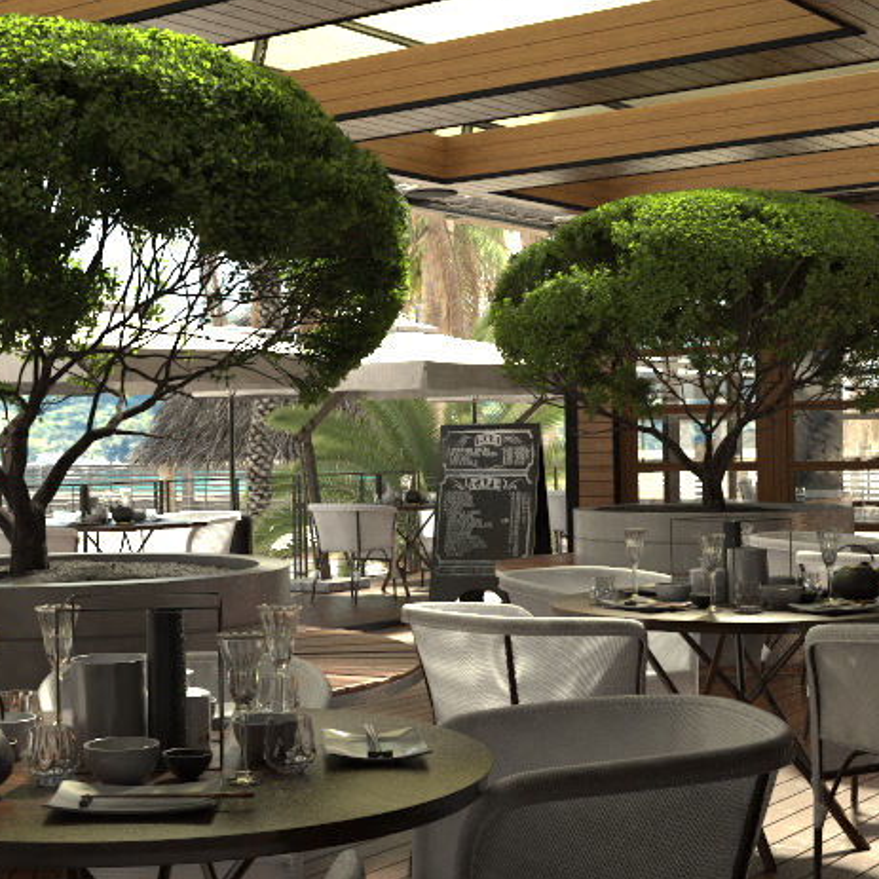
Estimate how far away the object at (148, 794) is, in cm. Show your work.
Edges: (51, 797), (251, 798)
Physical size: about 28.8 cm
Size in pixels = sqrt((251 - 51)^2 + (798 - 797)^2) = 200 px
Focal length: about 1680 px
Distance from the camera = focal length * physical size / size in pixels = 1680 * 28.8 / 200 = 241.9 cm
